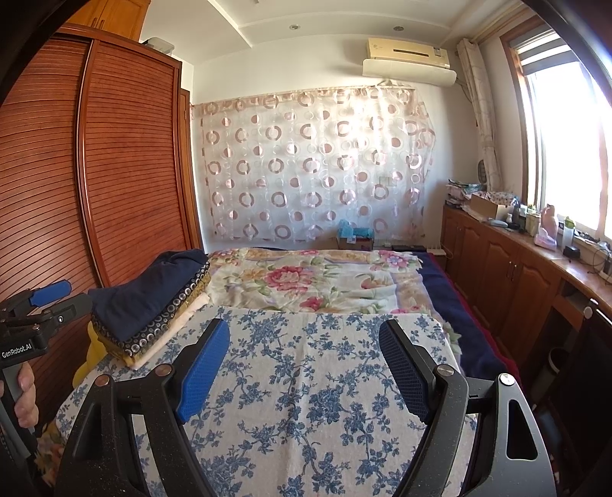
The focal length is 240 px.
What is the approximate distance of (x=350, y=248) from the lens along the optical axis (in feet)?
6.453

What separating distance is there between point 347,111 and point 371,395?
6.967ft

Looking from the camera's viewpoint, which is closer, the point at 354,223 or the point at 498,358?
the point at 498,358

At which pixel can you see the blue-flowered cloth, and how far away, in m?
[306, 382], 0.318 m

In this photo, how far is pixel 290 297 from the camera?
1035 millimetres

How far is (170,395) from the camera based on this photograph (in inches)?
2.41

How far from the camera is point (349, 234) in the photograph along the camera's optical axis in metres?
2.052

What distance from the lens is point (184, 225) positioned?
51.51 inches

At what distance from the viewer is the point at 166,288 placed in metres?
0.386

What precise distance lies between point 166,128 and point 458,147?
238.4 centimetres

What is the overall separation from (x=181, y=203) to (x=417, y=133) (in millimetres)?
1989

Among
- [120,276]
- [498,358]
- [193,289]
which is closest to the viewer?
[193,289]

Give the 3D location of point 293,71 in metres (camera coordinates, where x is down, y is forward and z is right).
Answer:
(-1.741, 1.670, -0.116)

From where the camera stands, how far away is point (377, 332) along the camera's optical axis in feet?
1.354

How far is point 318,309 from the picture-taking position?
3.098 ft

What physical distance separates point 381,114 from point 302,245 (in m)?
1.447

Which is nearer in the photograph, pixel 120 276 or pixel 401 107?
pixel 120 276

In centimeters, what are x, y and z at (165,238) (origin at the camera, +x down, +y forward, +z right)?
(-11.9, 111.4, -75.9)
